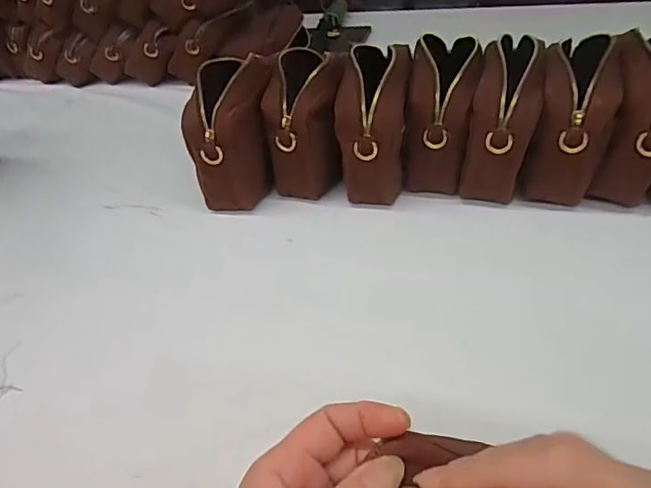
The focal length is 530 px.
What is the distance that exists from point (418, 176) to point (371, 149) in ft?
0.224

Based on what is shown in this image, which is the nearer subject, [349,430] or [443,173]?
[349,430]

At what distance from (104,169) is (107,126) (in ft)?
0.661

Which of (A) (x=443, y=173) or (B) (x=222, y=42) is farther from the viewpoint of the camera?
(B) (x=222, y=42)

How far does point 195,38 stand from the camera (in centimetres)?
89.1

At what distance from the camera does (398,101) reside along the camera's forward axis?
20.87 inches

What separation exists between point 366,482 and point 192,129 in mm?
430

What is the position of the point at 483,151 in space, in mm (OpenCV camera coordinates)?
(153, -90, 521)

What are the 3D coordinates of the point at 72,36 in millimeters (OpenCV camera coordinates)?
(-465, -381, 958)

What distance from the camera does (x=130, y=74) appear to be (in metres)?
0.975

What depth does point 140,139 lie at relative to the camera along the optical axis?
860mm

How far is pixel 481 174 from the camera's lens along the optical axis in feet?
1.756

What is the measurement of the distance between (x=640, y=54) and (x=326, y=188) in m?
0.339

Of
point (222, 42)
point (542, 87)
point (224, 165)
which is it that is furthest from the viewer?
point (222, 42)

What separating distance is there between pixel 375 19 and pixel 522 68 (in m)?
0.726

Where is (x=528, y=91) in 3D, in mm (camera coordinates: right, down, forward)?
(194, -146, 514)

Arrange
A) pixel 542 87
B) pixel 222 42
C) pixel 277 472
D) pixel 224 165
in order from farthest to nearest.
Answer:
pixel 222 42, pixel 224 165, pixel 542 87, pixel 277 472

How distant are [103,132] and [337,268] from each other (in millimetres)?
538

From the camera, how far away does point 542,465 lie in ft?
0.542

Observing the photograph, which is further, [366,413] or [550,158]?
[550,158]

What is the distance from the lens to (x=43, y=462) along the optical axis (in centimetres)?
39.0

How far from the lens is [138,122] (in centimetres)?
93.1

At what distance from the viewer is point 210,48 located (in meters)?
0.910
